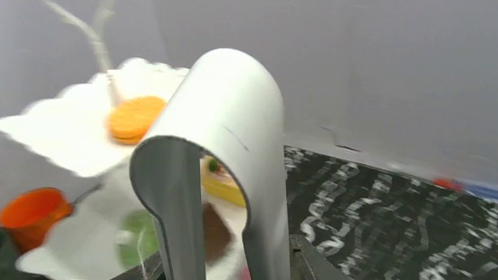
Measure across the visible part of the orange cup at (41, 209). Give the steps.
Physical span ≈ 8.2 cm
Edges: (11, 234), (61, 194)
Span in the image = √((61 − 11)² + (234 − 194)²) = 64 px
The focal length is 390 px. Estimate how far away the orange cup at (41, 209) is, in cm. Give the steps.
Depth = focal length × physical span ÷ span in the image = 390 × 8.2 ÷ 64 = 50.0 cm
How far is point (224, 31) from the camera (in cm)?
70.7
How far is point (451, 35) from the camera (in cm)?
49.7
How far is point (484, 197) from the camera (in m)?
0.55
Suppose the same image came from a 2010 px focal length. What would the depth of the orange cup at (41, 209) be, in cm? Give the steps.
Depth = focal length × physical span ÷ span in the image = 2010 × 8.2 ÷ 64 = 257.5 cm
